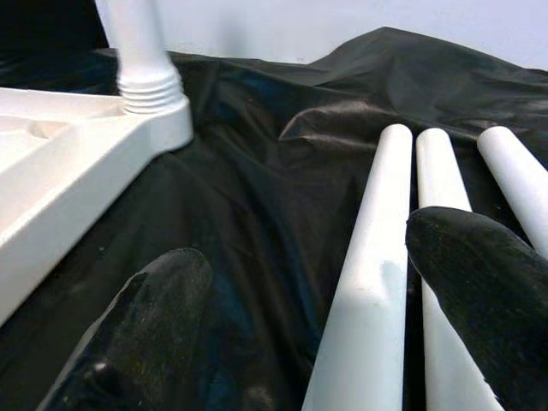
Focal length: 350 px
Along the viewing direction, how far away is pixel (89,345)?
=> ~6.2 cm
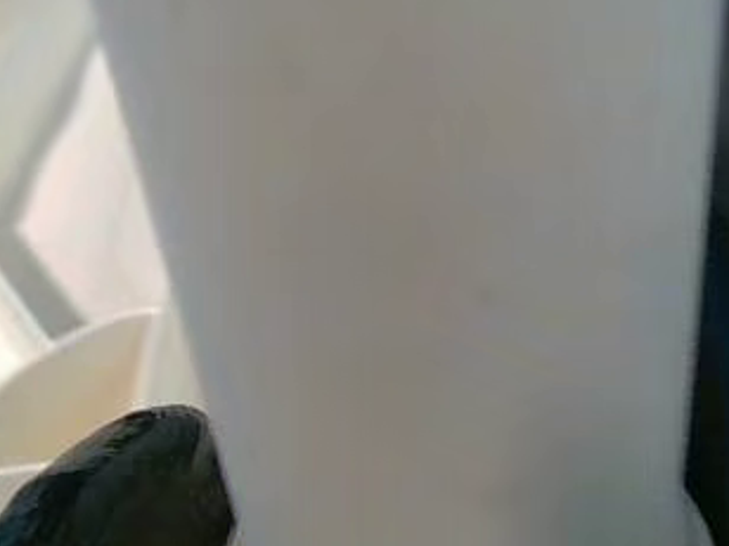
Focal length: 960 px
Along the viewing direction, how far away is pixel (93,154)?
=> ~30.5 cm
